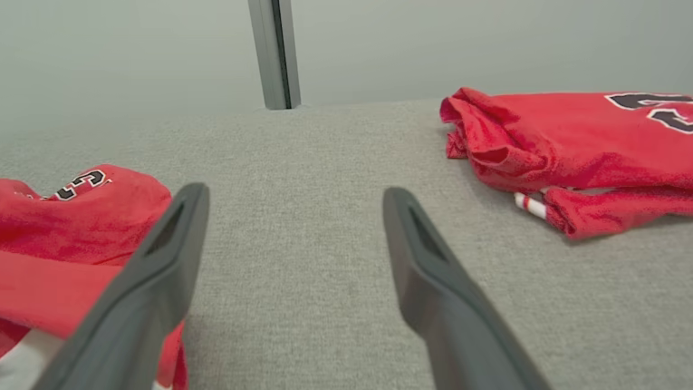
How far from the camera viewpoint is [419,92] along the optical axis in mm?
763

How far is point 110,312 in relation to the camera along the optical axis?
0.069 meters

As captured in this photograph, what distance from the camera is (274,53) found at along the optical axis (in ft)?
2.396

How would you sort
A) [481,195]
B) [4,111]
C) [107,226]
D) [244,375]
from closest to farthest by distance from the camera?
[244,375] → [107,226] → [481,195] → [4,111]

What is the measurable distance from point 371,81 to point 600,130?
47.7 cm

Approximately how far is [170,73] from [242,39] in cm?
14.6

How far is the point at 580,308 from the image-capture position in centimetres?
23.3

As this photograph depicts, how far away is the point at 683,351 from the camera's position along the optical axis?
0.701 ft

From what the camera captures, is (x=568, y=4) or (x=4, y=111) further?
(x=4, y=111)

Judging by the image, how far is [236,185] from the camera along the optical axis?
33.0 cm

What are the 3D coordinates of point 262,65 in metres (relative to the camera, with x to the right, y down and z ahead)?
(-0.143, -0.222, 0.740)

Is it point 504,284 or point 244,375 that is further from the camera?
point 504,284

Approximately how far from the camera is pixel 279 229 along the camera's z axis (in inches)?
11.21

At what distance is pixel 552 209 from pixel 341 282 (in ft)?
0.441

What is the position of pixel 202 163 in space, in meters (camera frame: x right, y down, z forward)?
(-0.121, -0.027, 0.365)

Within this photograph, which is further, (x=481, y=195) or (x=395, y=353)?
(x=481, y=195)

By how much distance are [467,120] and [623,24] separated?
0.523m

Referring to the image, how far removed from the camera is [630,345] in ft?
0.712

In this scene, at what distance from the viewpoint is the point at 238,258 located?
26.5 centimetres

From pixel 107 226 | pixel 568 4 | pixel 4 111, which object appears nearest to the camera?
pixel 107 226

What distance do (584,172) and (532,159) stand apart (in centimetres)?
3.4

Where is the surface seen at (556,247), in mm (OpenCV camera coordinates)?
(119, 29, 267)

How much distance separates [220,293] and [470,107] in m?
0.242
